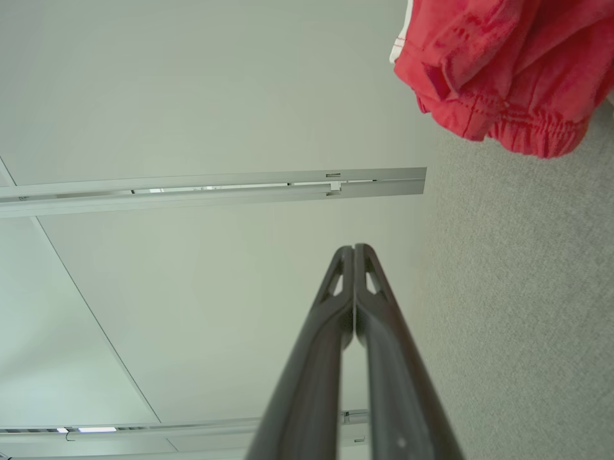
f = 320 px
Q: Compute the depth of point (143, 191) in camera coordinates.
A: 836 mm
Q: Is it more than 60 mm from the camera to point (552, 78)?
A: yes
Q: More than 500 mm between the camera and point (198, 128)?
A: yes
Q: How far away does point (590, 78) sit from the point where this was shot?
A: 101 mm
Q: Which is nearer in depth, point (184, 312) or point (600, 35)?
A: point (600, 35)
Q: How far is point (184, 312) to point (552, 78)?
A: 1114 mm
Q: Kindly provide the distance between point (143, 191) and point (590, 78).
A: 895 mm
